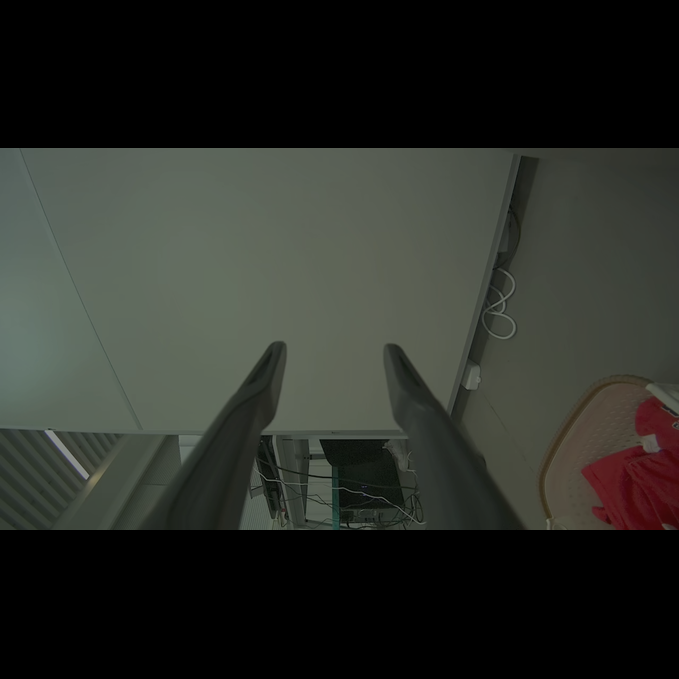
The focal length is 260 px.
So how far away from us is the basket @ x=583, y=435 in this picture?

37.6 cm

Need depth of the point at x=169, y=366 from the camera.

83.9 cm

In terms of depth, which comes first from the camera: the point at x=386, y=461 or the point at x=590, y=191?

The point at x=590, y=191

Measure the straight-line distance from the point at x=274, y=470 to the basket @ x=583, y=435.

116.9 cm

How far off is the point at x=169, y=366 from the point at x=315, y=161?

74.8 cm

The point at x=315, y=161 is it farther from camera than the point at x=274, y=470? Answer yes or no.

No

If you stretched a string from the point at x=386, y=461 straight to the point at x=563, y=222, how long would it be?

190.7 cm

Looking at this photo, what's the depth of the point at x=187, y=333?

77.9 cm

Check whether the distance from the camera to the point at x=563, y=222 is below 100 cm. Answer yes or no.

Yes

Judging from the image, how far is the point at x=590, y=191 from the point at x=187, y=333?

103.1 cm

